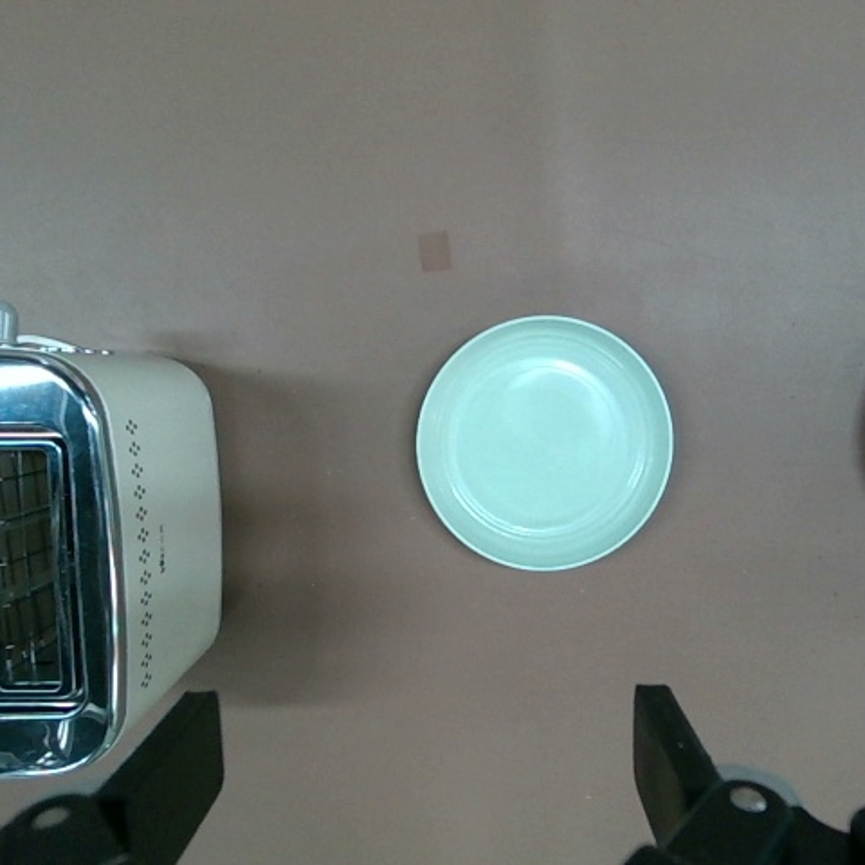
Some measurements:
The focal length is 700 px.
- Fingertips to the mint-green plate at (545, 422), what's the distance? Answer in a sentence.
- Right now, the mint-green plate at (545, 422) is 0.405 meters from the gripper tips.
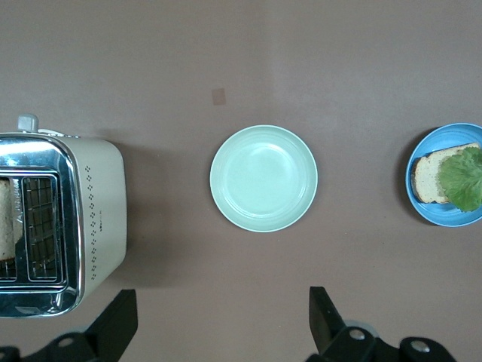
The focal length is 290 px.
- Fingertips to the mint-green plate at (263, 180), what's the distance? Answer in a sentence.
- Right now, the mint-green plate at (263, 180) is 0.401 meters from the gripper tips.
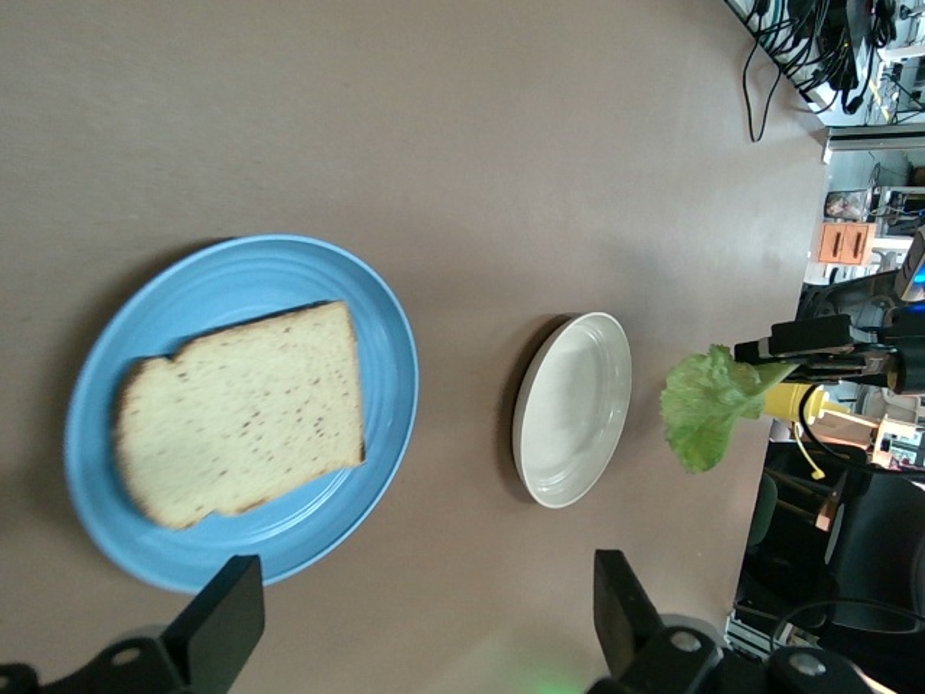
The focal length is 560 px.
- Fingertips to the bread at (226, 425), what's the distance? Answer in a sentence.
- Right now, the bread at (226, 425) is 0.176 meters from the gripper tips.
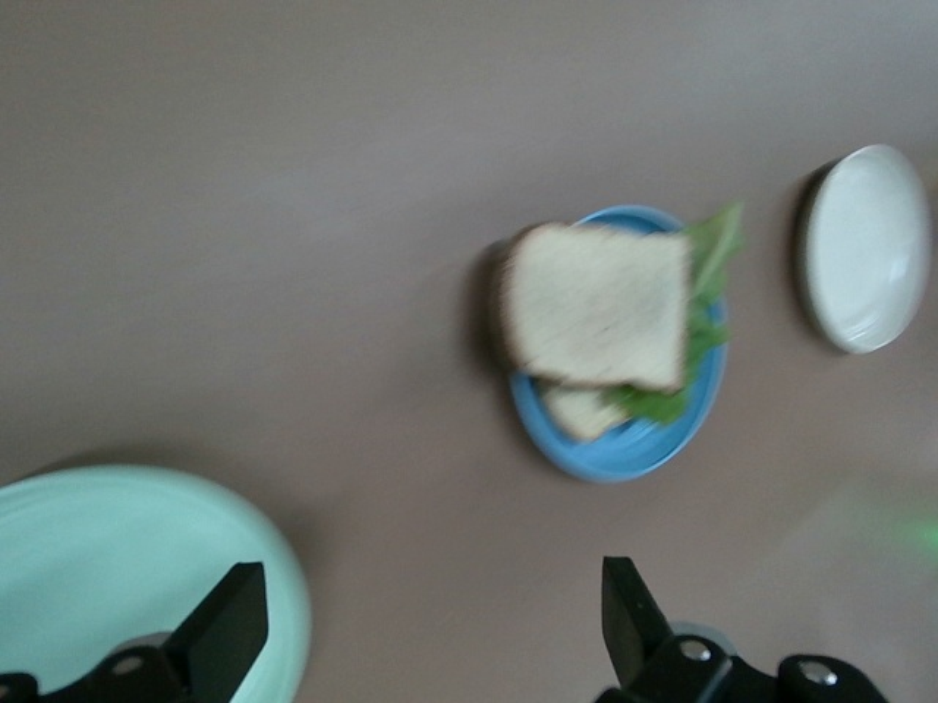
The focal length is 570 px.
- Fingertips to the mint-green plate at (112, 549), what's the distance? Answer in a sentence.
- Right now, the mint-green plate at (112, 549) is 0.215 meters from the gripper tips.
